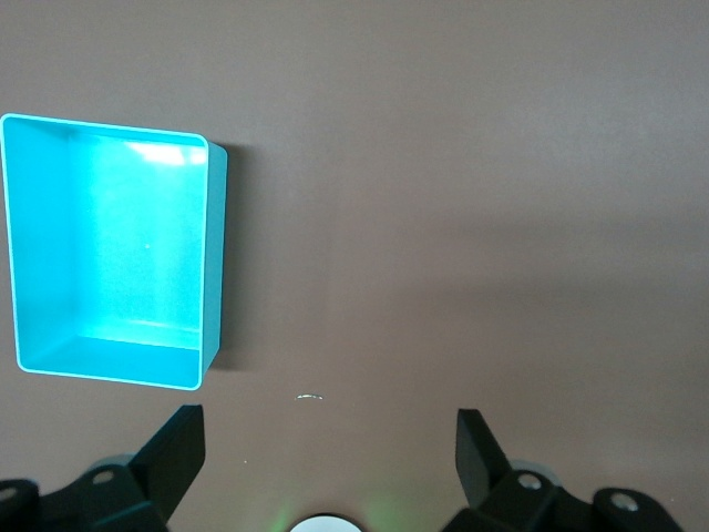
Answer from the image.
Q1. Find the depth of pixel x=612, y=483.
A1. Maybe 69.2 cm.

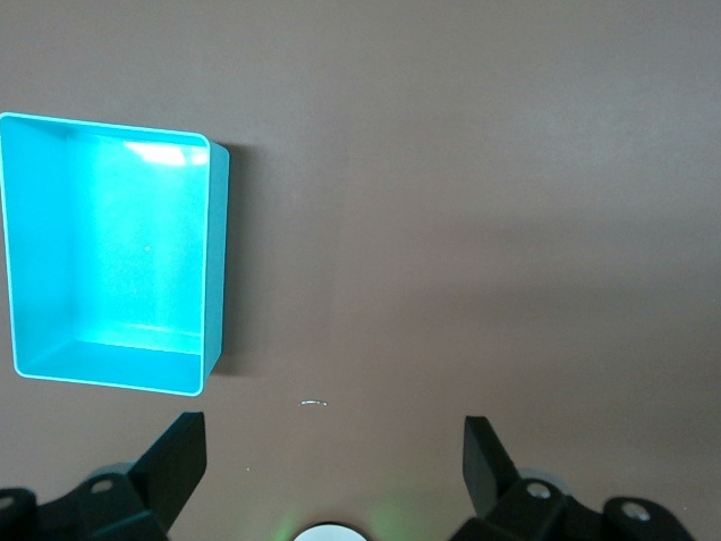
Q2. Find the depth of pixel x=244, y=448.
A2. Maybe 68.2 cm.

